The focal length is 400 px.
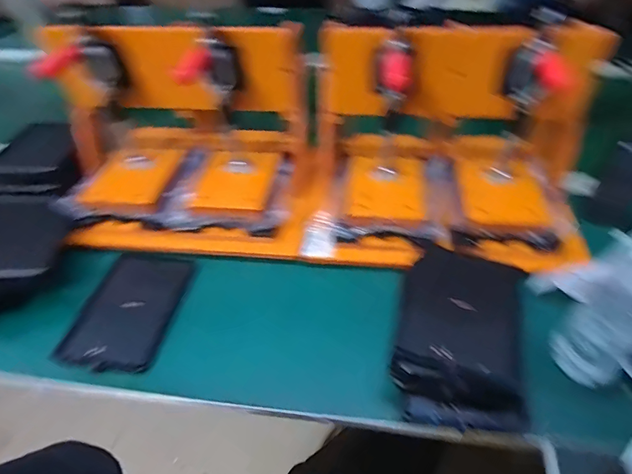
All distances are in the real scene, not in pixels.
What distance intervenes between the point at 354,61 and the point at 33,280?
19.32 inches

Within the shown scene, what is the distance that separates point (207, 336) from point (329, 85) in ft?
1.183

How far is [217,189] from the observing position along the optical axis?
0.596 metres

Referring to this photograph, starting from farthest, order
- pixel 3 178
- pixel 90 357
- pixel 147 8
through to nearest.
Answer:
1. pixel 147 8
2. pixel 3 178
3. pixel 90 357

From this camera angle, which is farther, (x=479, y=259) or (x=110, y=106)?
(x=110, y=106)

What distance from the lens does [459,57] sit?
496 millimetres

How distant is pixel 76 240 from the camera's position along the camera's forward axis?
59.1 centimetres

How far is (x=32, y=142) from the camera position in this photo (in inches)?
26.48

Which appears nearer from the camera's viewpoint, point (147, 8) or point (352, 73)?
point (352, 73)

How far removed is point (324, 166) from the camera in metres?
0.617

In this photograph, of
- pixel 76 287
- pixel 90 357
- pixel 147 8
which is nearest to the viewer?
pixel 90 357

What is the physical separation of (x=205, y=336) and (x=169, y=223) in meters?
0.171

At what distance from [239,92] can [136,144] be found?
0.740 feet

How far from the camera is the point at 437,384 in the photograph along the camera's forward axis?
389mm

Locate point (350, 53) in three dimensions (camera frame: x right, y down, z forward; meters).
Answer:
(0.043, -0.223, 0.492)

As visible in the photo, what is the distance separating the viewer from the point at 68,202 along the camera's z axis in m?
0.599

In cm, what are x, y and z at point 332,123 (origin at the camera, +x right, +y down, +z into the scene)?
(2.5, -16.3, 58.0)

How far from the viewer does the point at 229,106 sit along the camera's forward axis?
550 millimetres

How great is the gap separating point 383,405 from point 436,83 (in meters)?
0.404

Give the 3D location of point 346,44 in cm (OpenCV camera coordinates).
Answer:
(3.7, -23.1, 48.4)

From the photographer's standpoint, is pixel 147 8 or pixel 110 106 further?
pixel 147 8

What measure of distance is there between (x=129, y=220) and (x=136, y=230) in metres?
0.021

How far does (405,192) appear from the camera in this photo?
54.8cm
